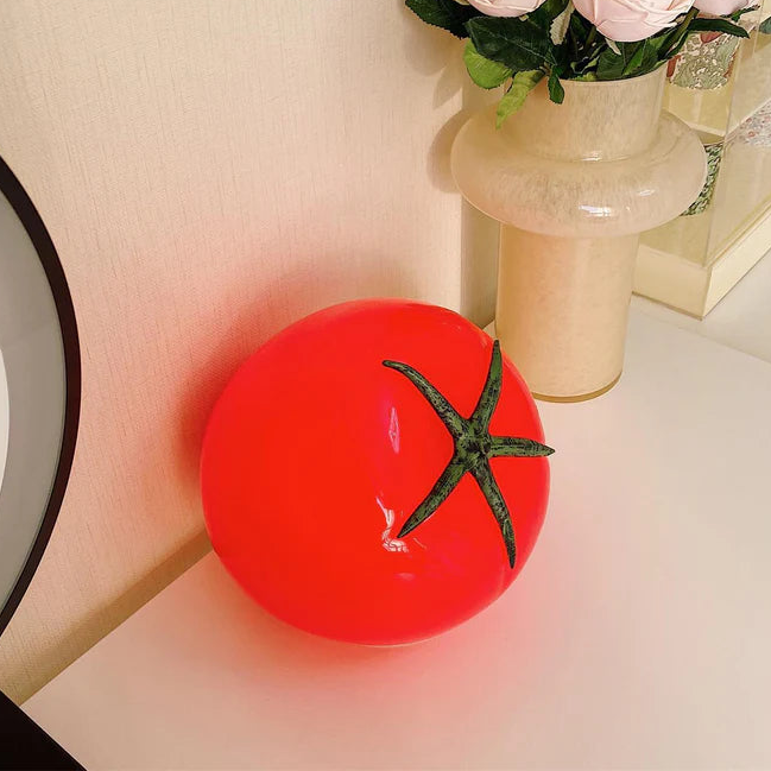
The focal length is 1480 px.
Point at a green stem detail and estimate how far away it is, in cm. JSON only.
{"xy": [471, 449], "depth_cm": 89.4}
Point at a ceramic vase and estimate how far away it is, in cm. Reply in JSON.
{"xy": [575, 220], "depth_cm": 104.3}
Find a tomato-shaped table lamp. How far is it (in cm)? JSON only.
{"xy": [374, 473], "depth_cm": 88.1}
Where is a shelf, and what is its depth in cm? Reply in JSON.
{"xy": [735, 221], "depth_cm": 137.0}
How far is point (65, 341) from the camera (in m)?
0.831
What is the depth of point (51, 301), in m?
0.818
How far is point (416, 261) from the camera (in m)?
1.160
